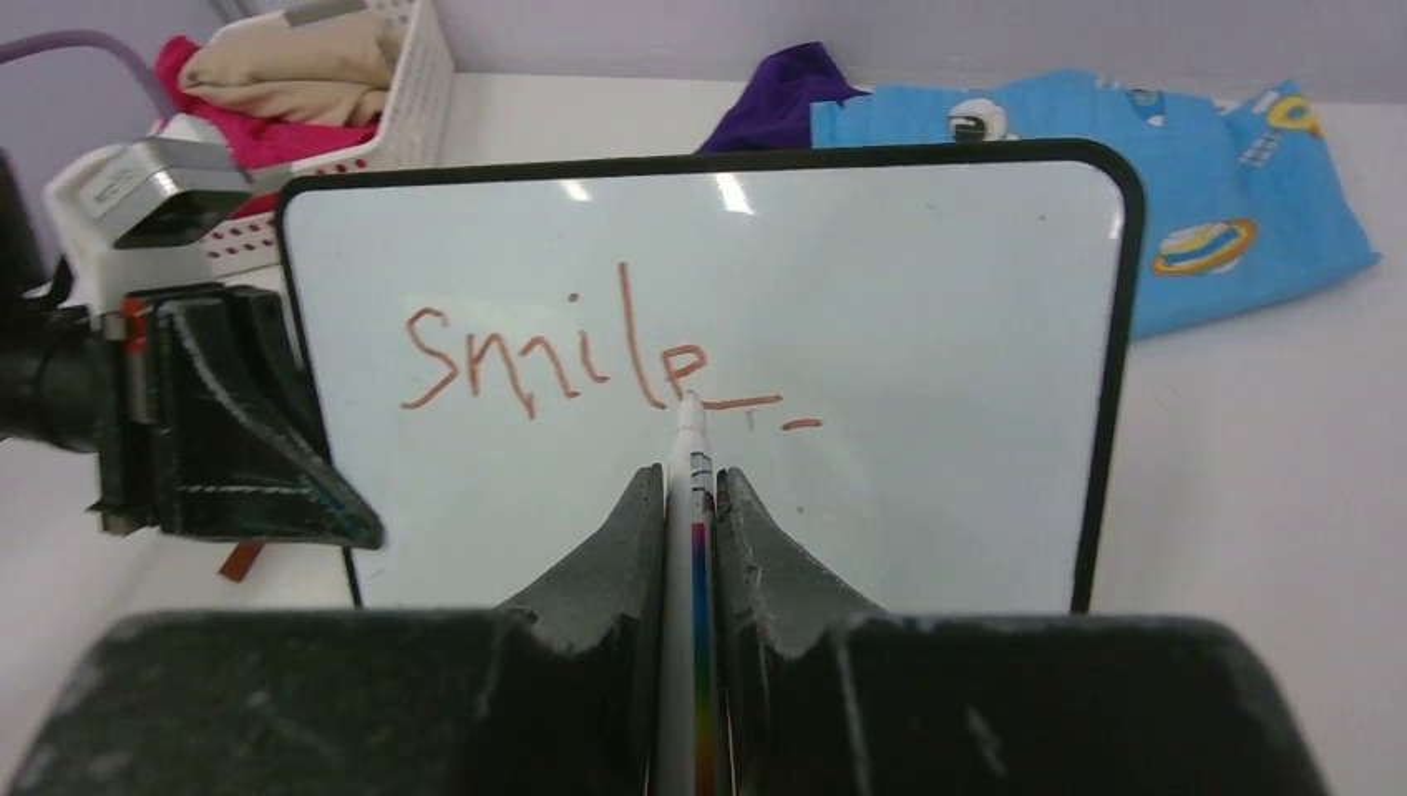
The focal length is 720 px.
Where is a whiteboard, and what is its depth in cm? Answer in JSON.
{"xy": [876, 294], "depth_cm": 21.2}
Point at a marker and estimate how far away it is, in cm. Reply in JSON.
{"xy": [691, 755], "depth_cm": 8.9}
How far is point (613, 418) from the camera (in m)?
0.25
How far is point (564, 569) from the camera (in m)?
0.09
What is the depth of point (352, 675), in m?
0.03
